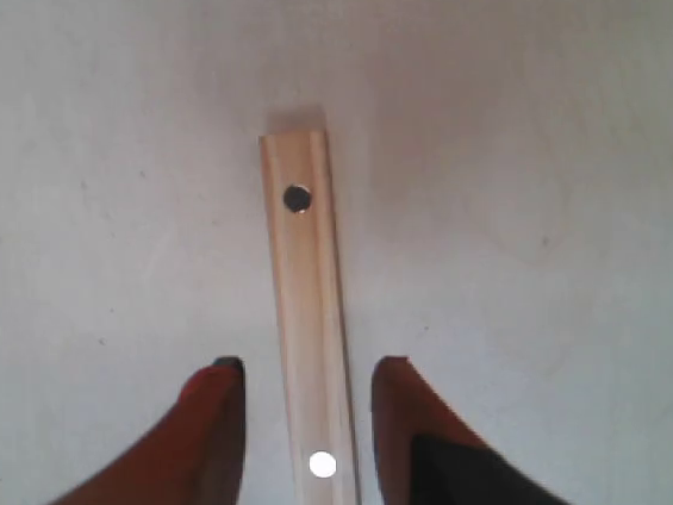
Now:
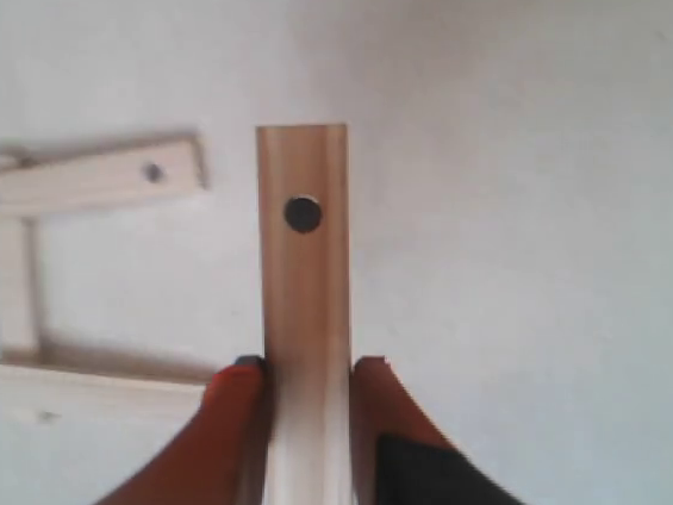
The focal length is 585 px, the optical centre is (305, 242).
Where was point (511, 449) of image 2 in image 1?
[220, 305]
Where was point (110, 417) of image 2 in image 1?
out of view
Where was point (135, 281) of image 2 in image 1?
out of view
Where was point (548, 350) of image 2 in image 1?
[248, 192]
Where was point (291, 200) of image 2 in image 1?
moved
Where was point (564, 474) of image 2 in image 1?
[272, 325]
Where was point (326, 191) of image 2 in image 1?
moved
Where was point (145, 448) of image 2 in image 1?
out of view
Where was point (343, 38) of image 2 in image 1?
out of view
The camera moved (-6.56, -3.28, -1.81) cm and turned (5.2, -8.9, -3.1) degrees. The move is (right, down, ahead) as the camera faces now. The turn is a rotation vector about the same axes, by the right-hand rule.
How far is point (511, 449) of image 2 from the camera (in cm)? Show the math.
In image 1: (220, 305)
Lens distortion: small
Without the rotation = (220, 305) rotated by (-5.2, 8.9, 3.1) degrees = (306, 356)
Parallax in x = 306 - 511 = -205 px
Pixels from centre = 306 - 305 = 1 px
Depth = (focal length * move right - pixels from centre * move ahead) / parallax = (585 * (-6.56) - 1 * (-1.81)) / (-205) = (-3837.6 - (-1.81)) / (-205) = -3835.79 / (-205) = 18.7 cm
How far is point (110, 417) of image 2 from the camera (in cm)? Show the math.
In image 1: out of view, so can't triangulate
Depth ~ 24.1 cm
